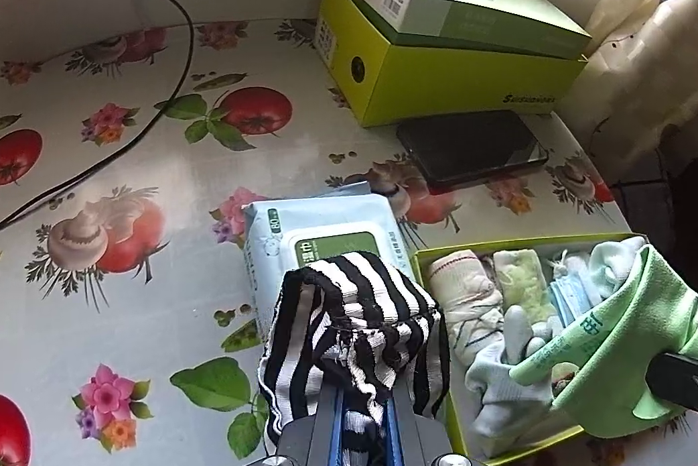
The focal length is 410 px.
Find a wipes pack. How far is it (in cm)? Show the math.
Position in the image: (289, 235)
Endpoints: (249, 275), (395, 222)
Apparent size = sqrt((395 - 249)**2 + (275 - 222)**2) = 155 px
True size ~ 9.7 cm
Distance = focal length * true size / apparent size = 410 * 9.7 / 155 = 25.7 cm
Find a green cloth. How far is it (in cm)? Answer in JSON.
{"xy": [654, 313], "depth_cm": 12.5}
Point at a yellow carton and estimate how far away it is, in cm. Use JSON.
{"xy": [386, 80], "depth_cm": 32.1}
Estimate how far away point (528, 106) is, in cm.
43.2
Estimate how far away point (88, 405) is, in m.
0.222
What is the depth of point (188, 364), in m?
0.251
